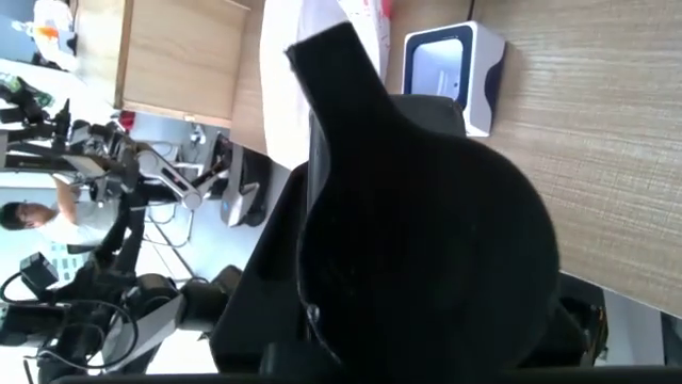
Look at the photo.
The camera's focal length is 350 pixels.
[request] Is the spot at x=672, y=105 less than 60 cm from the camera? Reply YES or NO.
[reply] YES.
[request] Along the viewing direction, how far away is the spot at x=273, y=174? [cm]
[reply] Maybe 207.6 cm.
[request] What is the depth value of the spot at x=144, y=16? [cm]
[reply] That's 73.5 cm.
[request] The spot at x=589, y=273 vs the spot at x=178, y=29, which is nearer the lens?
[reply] The spot at x=589, y=273 is closest.
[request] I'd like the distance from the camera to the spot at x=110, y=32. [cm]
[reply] Close to 77.8 cm.
